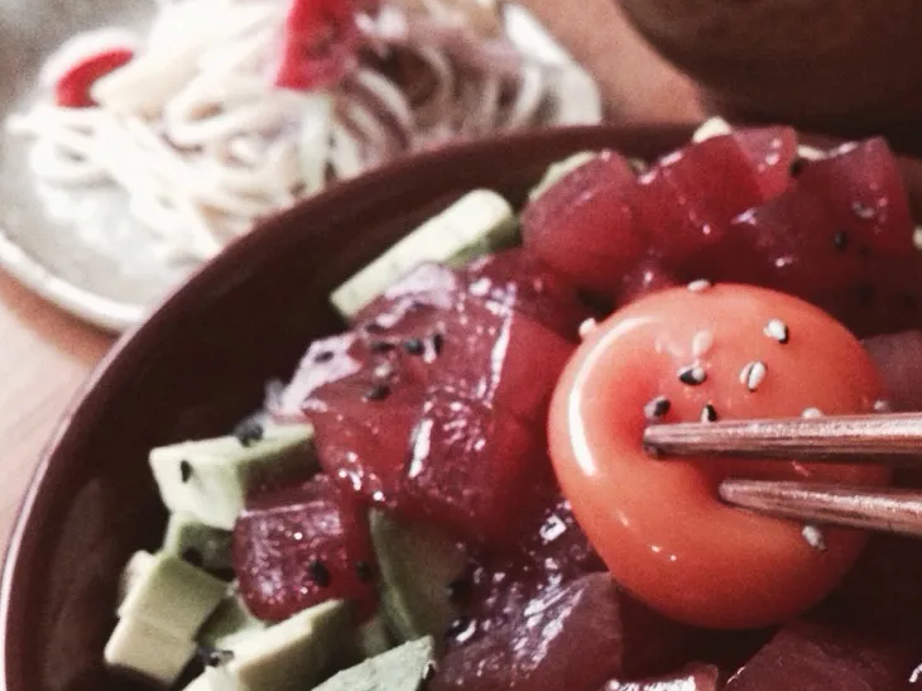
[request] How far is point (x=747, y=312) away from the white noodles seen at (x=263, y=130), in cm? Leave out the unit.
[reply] 14
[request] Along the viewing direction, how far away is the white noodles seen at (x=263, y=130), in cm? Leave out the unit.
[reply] 35
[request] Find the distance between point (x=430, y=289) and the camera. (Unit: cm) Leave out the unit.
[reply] 26
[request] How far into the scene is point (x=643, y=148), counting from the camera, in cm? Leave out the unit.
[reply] 29
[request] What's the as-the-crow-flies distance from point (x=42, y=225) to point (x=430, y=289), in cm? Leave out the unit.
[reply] 9
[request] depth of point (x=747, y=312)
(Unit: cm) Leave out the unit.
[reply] 24
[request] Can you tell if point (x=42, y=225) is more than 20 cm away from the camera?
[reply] yes
